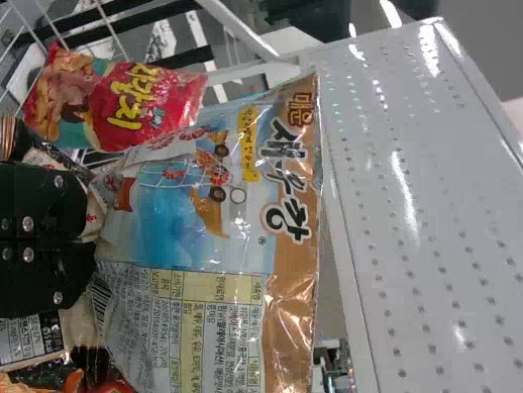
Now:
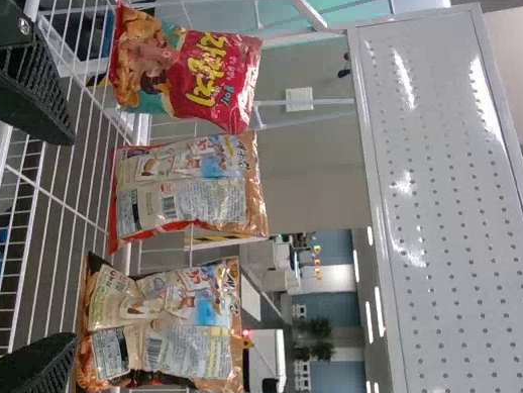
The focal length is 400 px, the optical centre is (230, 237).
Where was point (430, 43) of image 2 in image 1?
[392, 53]
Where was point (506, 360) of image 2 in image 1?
out of view
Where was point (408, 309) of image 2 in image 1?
[393, 359]
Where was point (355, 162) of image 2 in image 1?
hidden
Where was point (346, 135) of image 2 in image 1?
hidden
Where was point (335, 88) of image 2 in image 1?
hidden
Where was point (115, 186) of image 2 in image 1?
hidden
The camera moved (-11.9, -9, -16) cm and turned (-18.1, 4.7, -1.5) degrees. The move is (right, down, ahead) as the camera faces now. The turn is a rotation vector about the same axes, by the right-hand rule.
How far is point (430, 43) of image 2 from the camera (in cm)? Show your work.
Match in image 1: (392, 53)
Lens distortion: small
Without the rotation = (392, 53) rotated by (18.1, -4.7, 1.5) degrees = (394, -117)
Parallax in y = -117 - 43 = -160 px
Pixels from centre = -117 - 237 = -354 px
Depth = (focal length × move down - pixels from centre × move ahead) / parallax = (400 × (-9) - (-354) × (-16)) / (-160) = (-3600 - 5664) / (-160) = -9264 / (-160) = 57.9 cm
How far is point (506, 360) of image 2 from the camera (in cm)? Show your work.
Match in image 1: out of view, so can't triangulate
Estimated depth ≈ 43.7 cm
